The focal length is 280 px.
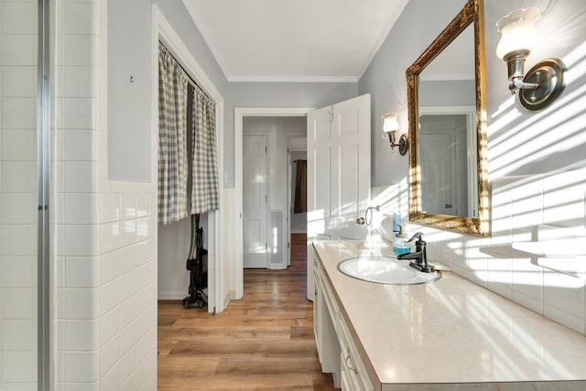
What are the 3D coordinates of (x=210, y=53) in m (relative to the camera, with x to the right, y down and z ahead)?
(-0.73, -1.25, 2.46)

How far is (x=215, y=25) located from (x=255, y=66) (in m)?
0.71

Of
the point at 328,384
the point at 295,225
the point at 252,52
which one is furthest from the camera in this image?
the point at 295,225

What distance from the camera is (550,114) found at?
2.70 feet

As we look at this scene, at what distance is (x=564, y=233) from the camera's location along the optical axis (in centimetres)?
75

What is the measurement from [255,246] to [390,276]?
318 cm

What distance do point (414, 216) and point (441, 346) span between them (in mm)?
1108

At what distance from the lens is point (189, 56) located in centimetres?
194

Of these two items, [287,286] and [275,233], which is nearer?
[287,286]

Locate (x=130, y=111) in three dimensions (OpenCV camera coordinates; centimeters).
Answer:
(-73, -38, 125)

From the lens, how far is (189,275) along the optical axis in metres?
2.98

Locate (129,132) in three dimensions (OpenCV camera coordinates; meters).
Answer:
(-0.73, -0.28, 1.25)

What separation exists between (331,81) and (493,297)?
267cm

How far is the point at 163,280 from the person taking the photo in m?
3.06

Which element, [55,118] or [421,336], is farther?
[55,118]

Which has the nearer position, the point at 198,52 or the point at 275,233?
the point at 198,52

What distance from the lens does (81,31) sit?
0.98 meters

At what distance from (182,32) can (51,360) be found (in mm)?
1883

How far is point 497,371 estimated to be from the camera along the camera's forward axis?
0.57m

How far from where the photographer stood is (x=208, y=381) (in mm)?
1753

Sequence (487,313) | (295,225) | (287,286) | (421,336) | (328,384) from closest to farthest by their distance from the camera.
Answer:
(421,336)
(487,313)
(328,384)
(287,286)
(295,225)

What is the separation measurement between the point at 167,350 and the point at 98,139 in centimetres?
175

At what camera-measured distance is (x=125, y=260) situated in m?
1.16
